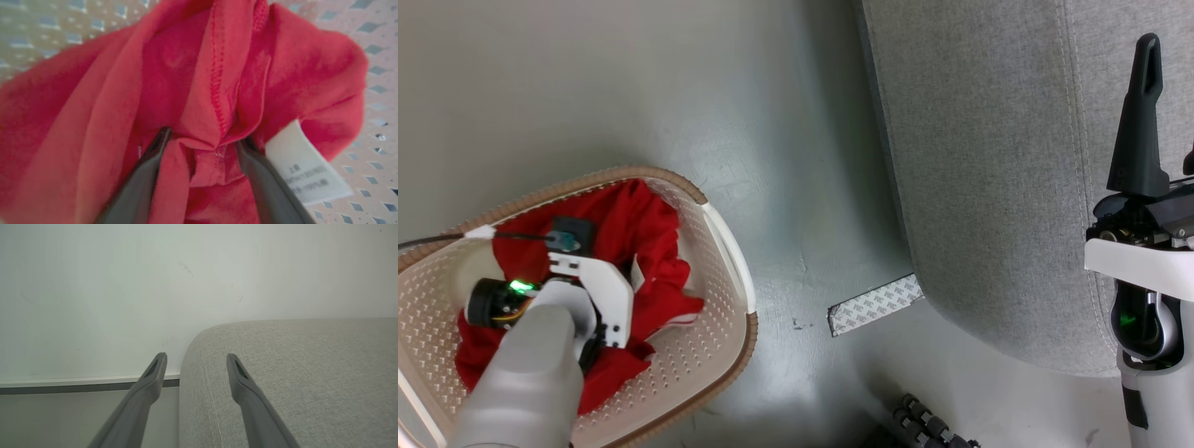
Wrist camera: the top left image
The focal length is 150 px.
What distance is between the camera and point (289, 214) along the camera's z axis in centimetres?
5.3

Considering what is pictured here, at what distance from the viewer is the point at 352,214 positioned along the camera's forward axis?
103 mm

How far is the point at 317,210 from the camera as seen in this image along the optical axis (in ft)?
0.39

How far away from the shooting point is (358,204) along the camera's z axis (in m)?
0.10
